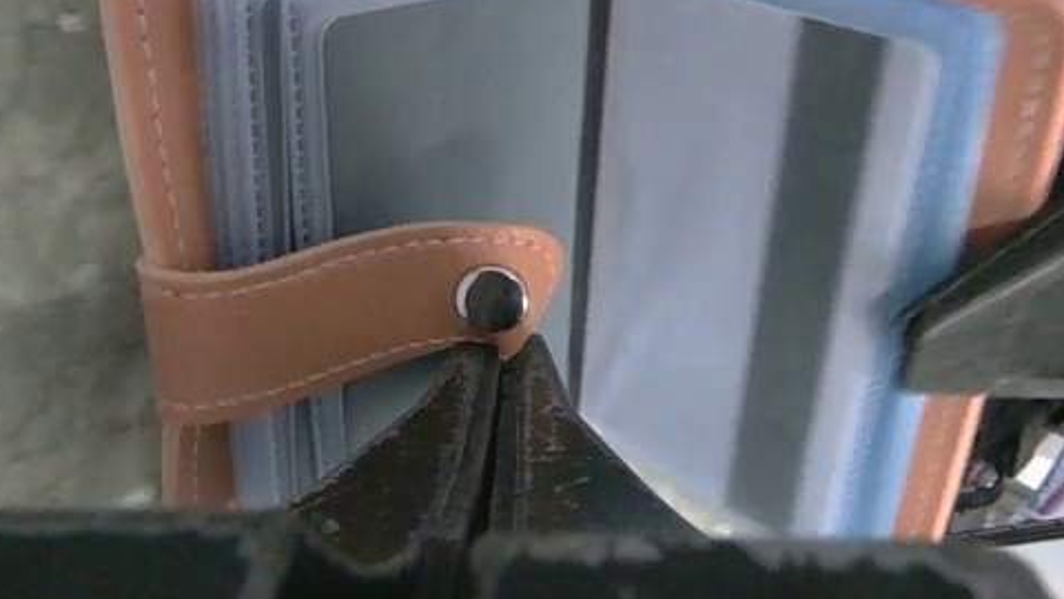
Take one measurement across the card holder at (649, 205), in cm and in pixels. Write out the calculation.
True size ~ 10.9 cm
Edges: (133, 183), (1012, 222)
Apparent size = sqrt((1012 - 133)**2 + (222 - 183)**2) = 880 px
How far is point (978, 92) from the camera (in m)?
0.117
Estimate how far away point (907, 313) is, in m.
0.127
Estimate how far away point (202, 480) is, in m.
0.129
